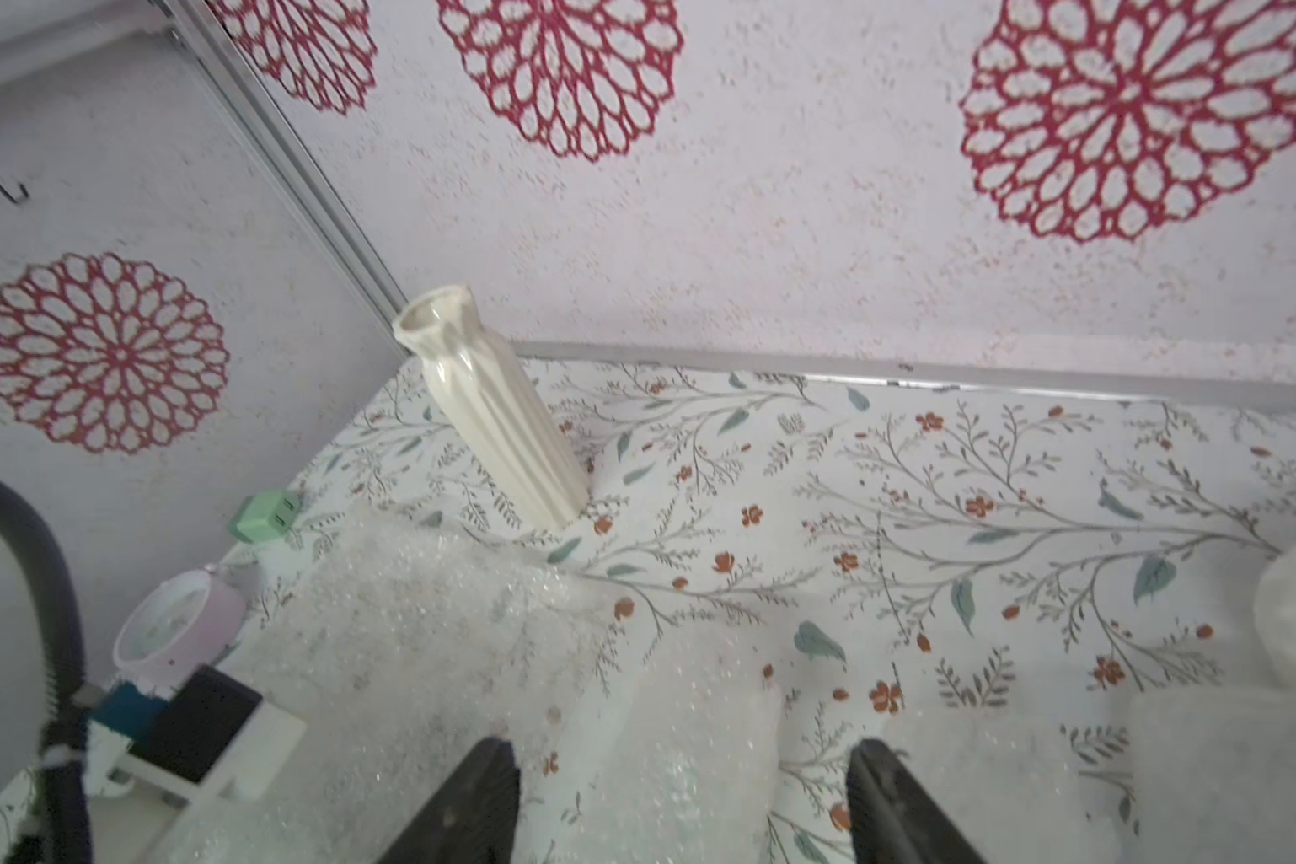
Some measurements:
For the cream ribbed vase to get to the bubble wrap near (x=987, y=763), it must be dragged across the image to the right.
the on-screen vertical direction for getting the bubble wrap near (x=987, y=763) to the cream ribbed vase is up
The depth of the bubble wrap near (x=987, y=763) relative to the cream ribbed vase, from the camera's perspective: closer.
